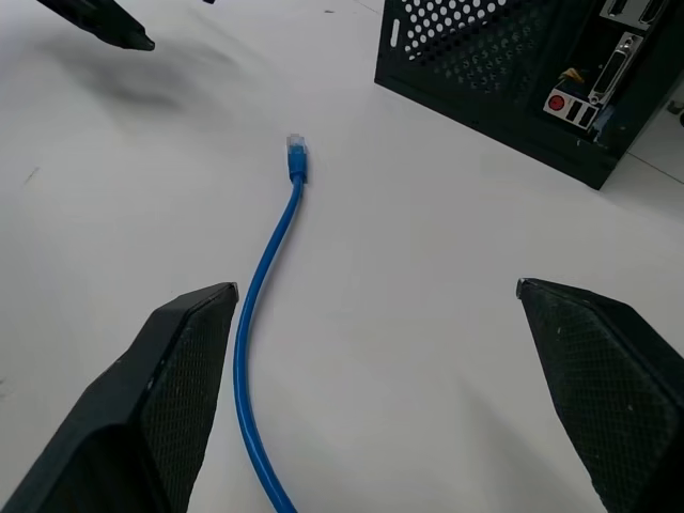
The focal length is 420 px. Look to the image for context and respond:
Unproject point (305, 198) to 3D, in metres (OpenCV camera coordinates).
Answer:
(-0.018, -0.032, 0.236)

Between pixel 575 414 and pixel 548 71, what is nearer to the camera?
pixel 575 414

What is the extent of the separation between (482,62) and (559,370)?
0.821ft

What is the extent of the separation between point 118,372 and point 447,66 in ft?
0.977

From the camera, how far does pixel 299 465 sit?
145 millimetres

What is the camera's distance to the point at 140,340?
2.78 inches

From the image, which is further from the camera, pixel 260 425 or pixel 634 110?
pixel 634 110

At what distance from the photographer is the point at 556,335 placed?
0.283 feet

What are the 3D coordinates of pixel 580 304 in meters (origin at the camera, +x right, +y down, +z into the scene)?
(0.046, 0.009, 0.079)

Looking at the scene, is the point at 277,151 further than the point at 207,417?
Yes

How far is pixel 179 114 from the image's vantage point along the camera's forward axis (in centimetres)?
28.0

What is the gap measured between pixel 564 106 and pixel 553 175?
4.5 centimetres

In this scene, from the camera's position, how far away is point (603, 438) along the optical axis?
7.0 centimetres

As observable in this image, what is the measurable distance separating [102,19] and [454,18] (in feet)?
0.733

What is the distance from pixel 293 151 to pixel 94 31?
15.1cm

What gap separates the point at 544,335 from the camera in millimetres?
92

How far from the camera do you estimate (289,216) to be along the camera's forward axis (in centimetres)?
21.5

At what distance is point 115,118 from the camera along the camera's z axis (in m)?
0.272

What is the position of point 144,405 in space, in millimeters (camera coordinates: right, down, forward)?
(-27, 21, 59)

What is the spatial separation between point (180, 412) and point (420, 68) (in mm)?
303

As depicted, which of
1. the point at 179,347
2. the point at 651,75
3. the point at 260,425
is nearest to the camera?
the point at 179,347

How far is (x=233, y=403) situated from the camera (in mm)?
159

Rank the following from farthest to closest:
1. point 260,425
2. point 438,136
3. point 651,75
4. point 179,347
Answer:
1. point 438,136
2. point 651,75
3. point 260,425
4. point 179,347
